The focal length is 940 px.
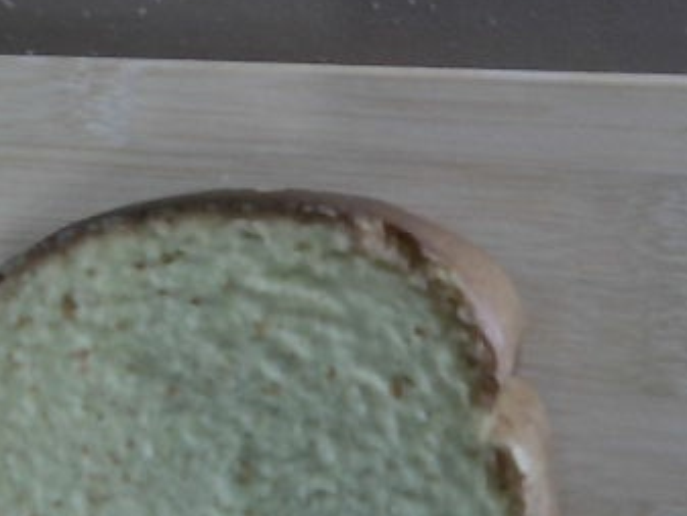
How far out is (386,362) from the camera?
0.149 metres

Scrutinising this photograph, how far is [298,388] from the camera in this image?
0.153 metres

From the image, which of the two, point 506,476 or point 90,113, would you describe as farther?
point 90,113

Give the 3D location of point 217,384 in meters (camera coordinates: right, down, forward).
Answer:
(-0.020, 0.021, 0.156)

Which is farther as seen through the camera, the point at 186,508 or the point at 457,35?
the point at 457,35

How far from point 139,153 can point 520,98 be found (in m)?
0.073

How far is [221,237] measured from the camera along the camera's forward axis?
154mm

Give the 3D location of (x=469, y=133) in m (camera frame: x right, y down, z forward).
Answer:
(0.023, -0.022, 0.167)

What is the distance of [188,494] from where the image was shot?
159mm

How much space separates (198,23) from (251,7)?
1.2 centimetres

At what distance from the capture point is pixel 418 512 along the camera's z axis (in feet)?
0.489

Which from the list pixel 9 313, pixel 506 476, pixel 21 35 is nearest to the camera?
pixel 506 476

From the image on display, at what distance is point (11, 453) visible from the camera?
0.166m

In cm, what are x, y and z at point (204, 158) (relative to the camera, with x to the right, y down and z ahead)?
(-2.6, -1.9, 17.9)

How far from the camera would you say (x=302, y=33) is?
0.189 m

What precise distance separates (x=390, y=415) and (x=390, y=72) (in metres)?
0.062

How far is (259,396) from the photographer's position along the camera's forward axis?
0.155 m

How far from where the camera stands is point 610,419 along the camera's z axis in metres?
0.166

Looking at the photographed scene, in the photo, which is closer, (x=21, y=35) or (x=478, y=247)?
(x=478, y=247)

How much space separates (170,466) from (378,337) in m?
0.042

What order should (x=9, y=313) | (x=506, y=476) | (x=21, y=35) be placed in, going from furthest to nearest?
(x=21, y=35) → (x=9, y=313) → (x=506, y=476)

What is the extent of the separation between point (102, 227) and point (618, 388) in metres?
0.093
